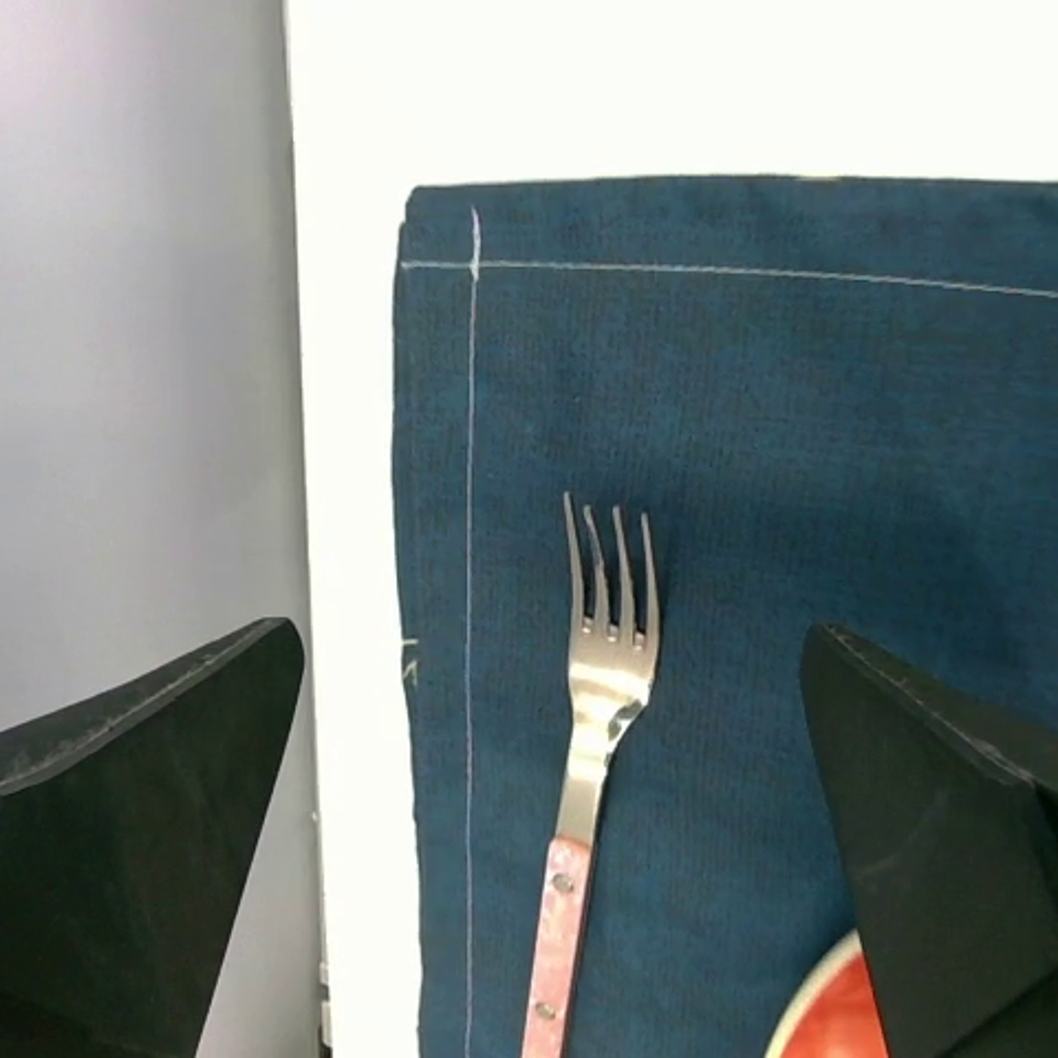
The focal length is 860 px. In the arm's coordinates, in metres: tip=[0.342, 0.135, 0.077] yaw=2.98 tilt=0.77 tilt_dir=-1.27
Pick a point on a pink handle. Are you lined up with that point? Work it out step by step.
Pink handle: at (569, 858)
Going straight down, the gripper lands at: (665, 563)
Offset right in the image: about -0.024 m
Offset up in the image: about -0.083 m
Image right, in the arm's axes = (cos(yaw), sin(yaw)) = (cos(2.98), sin(2.98)) = (-0.987, 0.161)
Image up, in the arm's axes = (-sin(yaw), cos(yaw)) = (-0.161, -0.987)
Move = offset right * image right + offset up * image up = -0.024 * (-0.987, 0.161) + (-0.083) * (-0.161, -0.987) = (0.037, 0.078) m
New position = tip + move = (0.342, 0.135) + (0.037, 0.078) = (0.379, 0.213) m
Length of the move = sqrt(0.037^2 + 0.078^2) = 0.086 m
Lined up (within 0.02 m)? 0.086 >= 0.02, so no
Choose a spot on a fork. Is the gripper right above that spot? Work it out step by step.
Fork: at (613, 655)
Going straight down, the gripper lands at: (665, 563)
Offset right in the image: about -0.013 m
Offset up in the image: about -0.024 m
Image right, in the arm's axes = (cos(yaw), sin(yaw)) = (cos(2.98), sin(2.98)) = (-0.987, 0.161)
Image up, in the arm's axes = (-sin(yaw), cos(yaw)) = (-0.161, -0.987)
Move = offset right * image right + offset up * image up = -0.013 * (-0.987, 0.161) + (-0.024) * (-0.161, -0.987) = (0.017, 0.022) m
New position = tip + move = (0.342, 0.135) + (0.017, 0.022) = (0.359, 0.157) m
Length of the move = sqrt(0.017^2 + 0.022^2) = 0.028 m
Lined up (within 0.02 m)? 0.028 >= 0.02, so no
